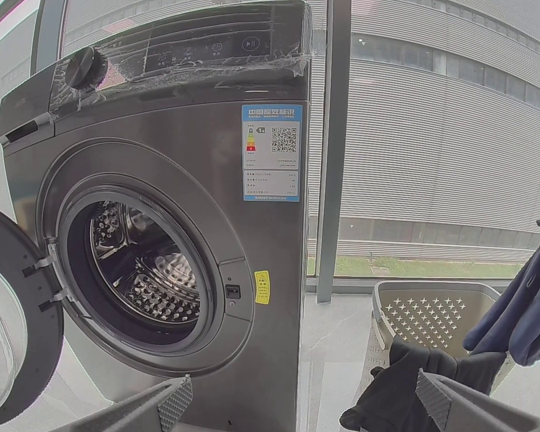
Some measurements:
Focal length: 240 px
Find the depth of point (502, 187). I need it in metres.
0.923 metres
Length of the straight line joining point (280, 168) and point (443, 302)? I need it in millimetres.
606 millimetres
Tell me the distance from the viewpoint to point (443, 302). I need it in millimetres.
538 millimetres
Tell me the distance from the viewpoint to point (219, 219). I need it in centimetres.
30.9 centimetres
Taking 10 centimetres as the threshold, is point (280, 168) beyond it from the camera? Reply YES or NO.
YES
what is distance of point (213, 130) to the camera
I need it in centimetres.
27.6 centimetres
